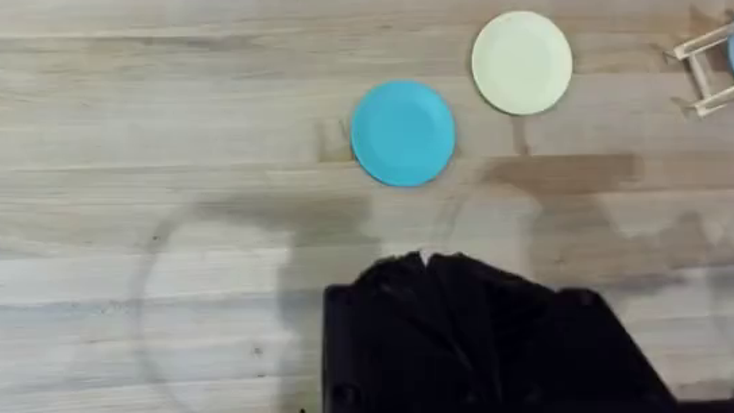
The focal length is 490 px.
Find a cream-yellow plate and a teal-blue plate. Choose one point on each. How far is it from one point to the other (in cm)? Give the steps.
Cream-yellow plate: at (521, 64), depth ≈ 54.8 cm
Teal-blue plate: at (402, 134), depth ≈ 53.7 cm
Gap in the image plane ≈ 15.6 cm
Depth gap = 54.8 - 53.7 = 1.1 cm
Total distance = √(gap in the image plane² + depth gap²) = √(15.6² + 1.1²) = 15.6 cm
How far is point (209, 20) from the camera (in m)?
0.526
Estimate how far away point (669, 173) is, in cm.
56.5
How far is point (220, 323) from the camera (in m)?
0.525
